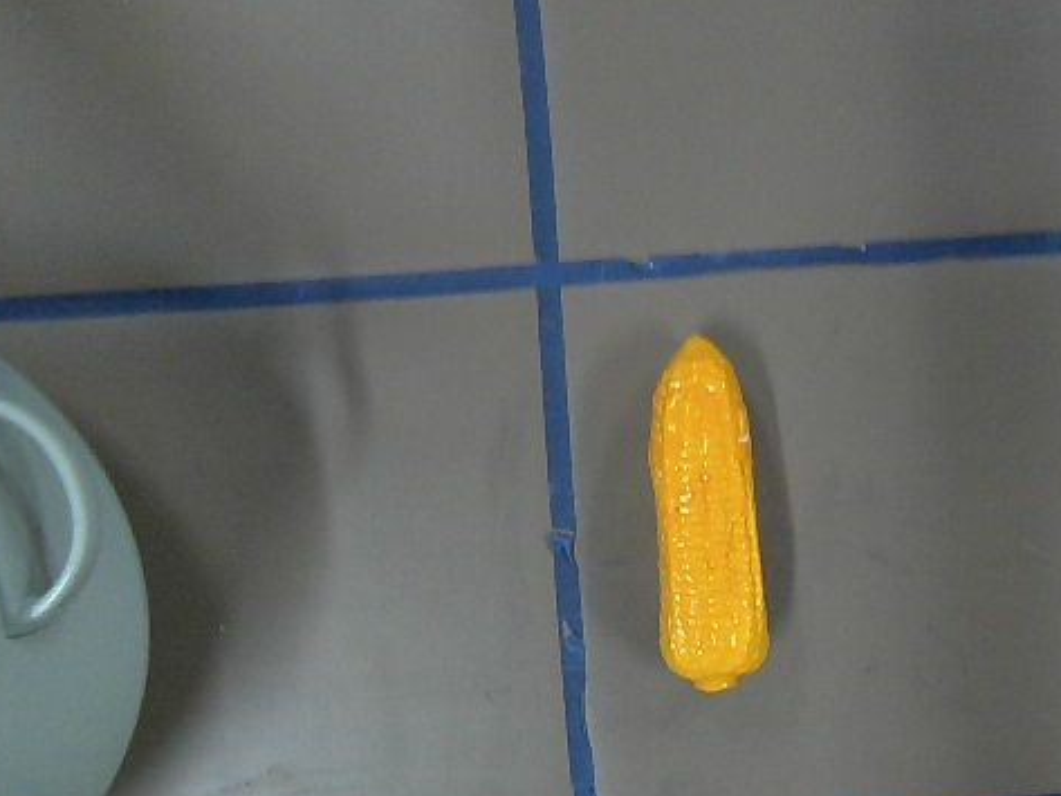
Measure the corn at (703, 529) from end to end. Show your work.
Actual size ≈ 13.6 cm
Edge pixels: (687, 340), (718, 688)
Size in the image = √((718 - 687)² + (688 - 340)²) = 349 px
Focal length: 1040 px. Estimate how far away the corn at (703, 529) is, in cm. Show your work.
Distance from the camera = focal length × actual size / size in the image = 1040 × 13.6 / 349 = 40.5 cm
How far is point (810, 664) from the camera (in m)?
0.437
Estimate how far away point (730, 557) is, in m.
0.397
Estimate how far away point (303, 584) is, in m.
0.425
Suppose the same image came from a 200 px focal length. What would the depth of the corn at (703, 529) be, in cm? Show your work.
Distance from the camera = focal length × actual size / size in the image = 200 × 13.6 / 349 = 7.8 cm
